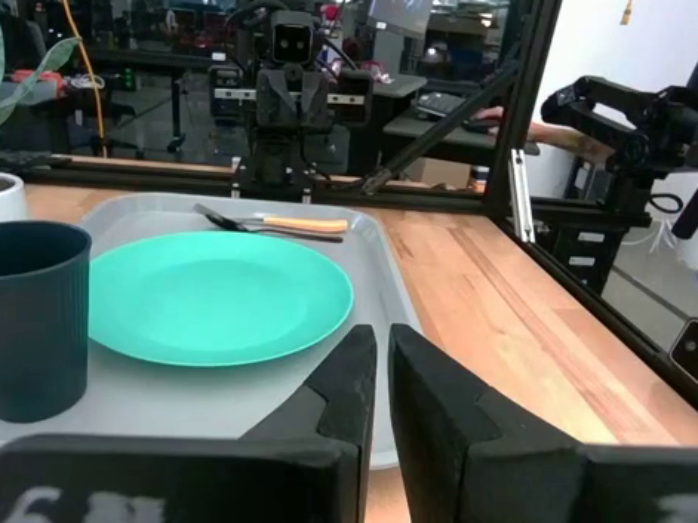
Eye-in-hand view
<question>Quick one: fingertip distance to the cup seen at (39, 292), in inches? Answer in JSON.</question>
<answer>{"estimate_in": 9}</answer>
